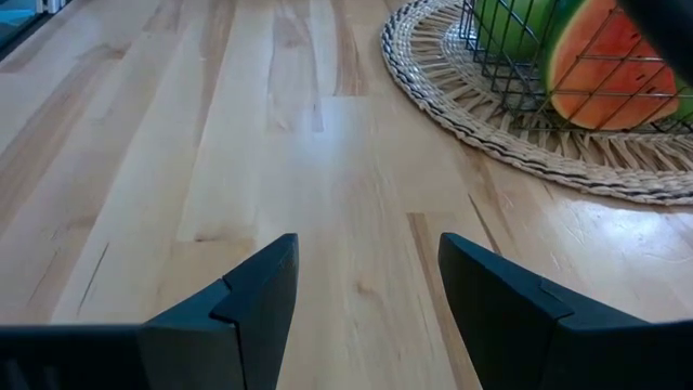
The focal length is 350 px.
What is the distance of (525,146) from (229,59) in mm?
265

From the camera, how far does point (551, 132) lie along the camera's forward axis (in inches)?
10.47

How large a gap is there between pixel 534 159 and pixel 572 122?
50mm

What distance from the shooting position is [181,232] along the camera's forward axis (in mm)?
193

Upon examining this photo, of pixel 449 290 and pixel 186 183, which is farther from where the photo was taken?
pixel 186 183

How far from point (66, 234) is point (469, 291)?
0.671 feet

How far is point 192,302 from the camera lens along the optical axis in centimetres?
6.6

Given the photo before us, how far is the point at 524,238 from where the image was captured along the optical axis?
0.662ft

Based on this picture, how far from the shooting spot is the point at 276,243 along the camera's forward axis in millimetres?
98

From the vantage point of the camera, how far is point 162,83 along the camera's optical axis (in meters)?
0.293

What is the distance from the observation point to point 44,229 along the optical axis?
7.43 inches

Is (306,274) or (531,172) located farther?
(531,172)

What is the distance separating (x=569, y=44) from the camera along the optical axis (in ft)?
0.695

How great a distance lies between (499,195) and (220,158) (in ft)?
0.600

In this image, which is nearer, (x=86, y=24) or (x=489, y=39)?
(x=489, y=39)

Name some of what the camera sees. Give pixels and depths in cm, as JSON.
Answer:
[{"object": "mat", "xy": [466, 98], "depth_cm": 29.6}]

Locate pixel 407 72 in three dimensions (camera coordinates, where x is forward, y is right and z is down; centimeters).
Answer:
(31.1, 5.9, -11.0)

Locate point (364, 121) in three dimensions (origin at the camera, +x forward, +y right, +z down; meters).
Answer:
(0.271, 0.018, -0.058)
